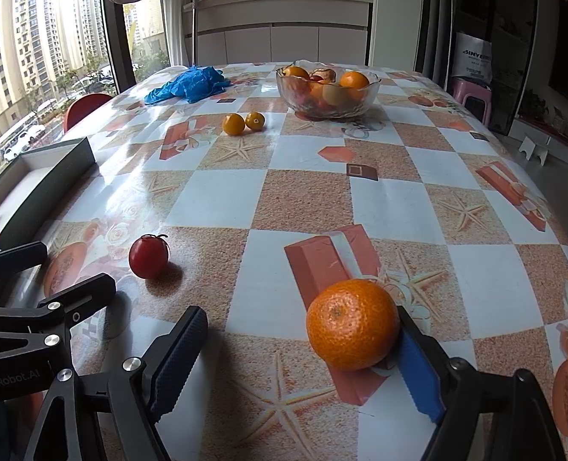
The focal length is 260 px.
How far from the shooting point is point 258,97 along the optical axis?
0.340 metres

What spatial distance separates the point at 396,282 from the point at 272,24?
5.384 feet

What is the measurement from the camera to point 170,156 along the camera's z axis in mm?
231

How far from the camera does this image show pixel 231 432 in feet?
0.264

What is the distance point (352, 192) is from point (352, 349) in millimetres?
122

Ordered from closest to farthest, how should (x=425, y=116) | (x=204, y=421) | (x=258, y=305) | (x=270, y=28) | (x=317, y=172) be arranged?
(x=204, y=421) → (x=258, y=305) → (x=317, y=172) → (x=425, y=116) → (x=270, y=28)

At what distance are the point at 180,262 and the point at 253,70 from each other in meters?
0.498

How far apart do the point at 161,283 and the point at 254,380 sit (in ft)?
0.243

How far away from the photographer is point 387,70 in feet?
1.645

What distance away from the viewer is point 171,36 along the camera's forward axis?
1.208 m

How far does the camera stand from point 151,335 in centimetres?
11.1

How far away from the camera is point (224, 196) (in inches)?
7.16

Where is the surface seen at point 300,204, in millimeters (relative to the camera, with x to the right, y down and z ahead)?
(11, -17, 172)

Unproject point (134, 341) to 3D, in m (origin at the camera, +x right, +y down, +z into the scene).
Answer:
(-0.076, 0.055, 0.108)

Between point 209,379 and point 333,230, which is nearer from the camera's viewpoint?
point 209,379

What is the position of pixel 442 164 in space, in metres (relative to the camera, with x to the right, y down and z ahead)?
(0.148, -0.065, 0.209)

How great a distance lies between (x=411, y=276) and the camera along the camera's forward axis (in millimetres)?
130

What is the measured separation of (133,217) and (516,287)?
269 mm

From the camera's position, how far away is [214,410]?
87 millimetres

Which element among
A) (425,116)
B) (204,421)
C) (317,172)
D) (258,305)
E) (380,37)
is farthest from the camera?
(380,37)

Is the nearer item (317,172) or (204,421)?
(204,421)

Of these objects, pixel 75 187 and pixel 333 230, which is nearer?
pixel 333 230

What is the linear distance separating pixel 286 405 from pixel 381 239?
10.6cm
